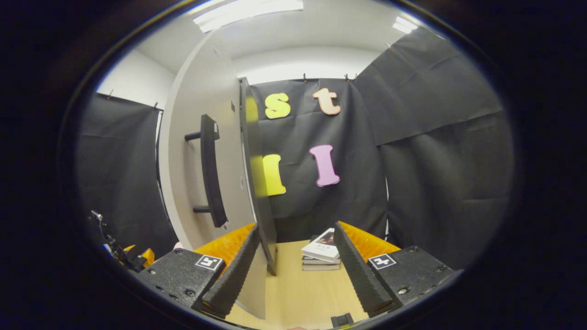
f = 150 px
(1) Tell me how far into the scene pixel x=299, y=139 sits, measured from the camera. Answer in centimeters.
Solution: 97.5 centimeters
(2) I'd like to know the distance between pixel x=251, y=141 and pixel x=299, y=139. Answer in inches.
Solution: 20.3 inches
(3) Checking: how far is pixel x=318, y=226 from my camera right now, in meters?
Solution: 0.939 meters
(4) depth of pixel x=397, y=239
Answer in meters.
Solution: 0.747 meters
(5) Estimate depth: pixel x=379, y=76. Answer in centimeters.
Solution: 66.2 centimeters
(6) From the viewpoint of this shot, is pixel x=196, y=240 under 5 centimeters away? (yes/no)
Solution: no
